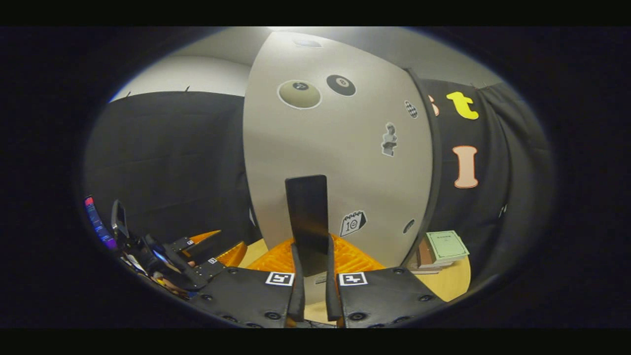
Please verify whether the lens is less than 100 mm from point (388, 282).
yes

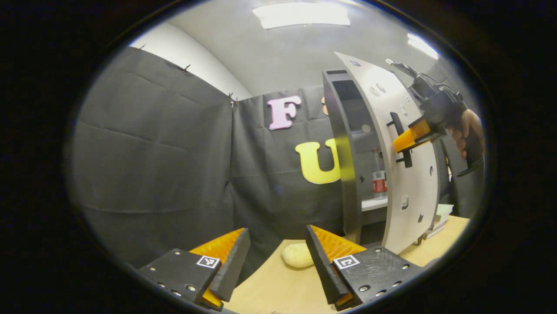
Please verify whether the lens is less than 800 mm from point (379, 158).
yes

